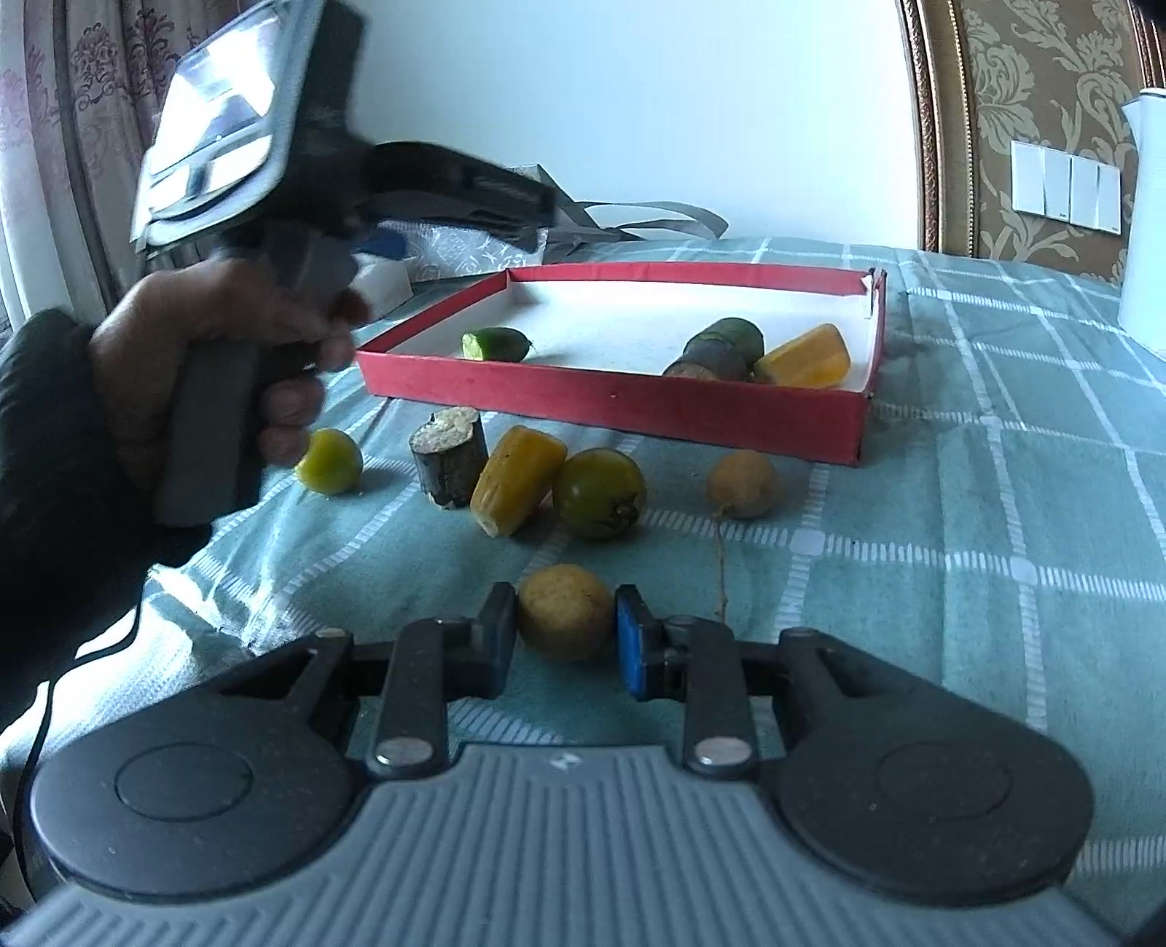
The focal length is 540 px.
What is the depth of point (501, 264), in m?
0.558
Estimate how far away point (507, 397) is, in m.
0.291
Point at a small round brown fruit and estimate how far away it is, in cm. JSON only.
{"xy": [742, 484], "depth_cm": 19.1}
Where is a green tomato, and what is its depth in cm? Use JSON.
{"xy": [601, 491], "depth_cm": 19.0}
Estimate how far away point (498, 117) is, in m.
0.765
